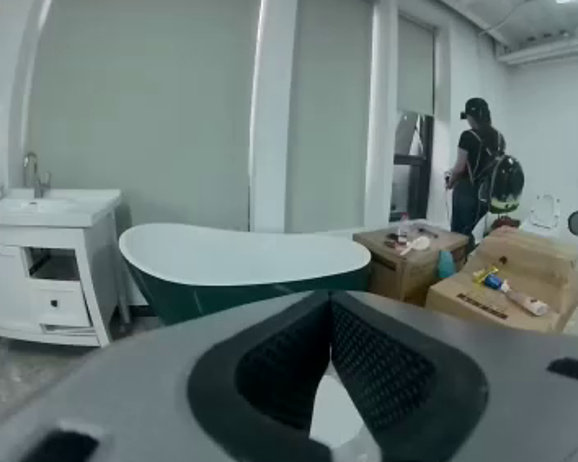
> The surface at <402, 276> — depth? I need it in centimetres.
It's roughly 125.1 centimetres from the lens.
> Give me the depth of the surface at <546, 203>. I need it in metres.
Approximately 1.925 metres.
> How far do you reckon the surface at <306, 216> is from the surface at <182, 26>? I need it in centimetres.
165.3 centimetres or so.
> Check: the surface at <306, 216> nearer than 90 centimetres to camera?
nope
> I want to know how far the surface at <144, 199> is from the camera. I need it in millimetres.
Depth: 1538 millimetres.
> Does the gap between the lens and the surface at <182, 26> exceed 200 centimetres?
nope
